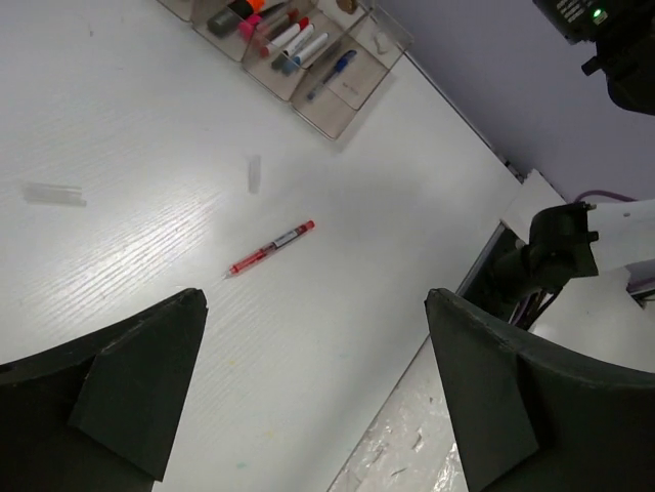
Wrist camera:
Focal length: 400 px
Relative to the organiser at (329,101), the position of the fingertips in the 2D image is lower.
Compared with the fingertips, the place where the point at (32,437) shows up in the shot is lower.
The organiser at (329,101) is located 45 cm from the end effector's fingertips.
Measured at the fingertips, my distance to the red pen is 27 cm.
